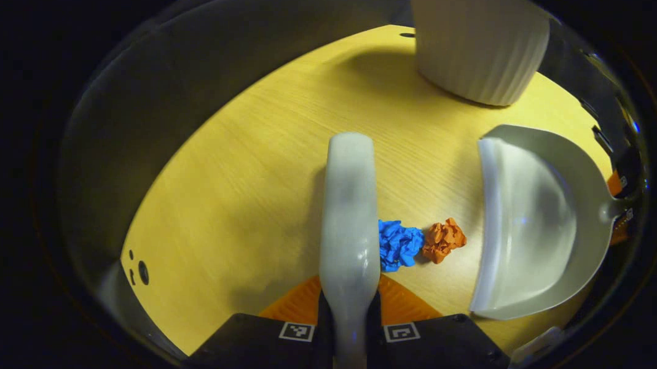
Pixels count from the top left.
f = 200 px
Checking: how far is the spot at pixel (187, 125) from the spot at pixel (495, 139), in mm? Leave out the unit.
423

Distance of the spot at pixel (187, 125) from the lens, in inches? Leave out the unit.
10

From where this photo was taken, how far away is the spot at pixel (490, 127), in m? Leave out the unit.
0.16

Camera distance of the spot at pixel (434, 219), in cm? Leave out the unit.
15

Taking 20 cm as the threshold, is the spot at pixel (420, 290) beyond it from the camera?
No.

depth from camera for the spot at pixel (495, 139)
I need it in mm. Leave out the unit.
153

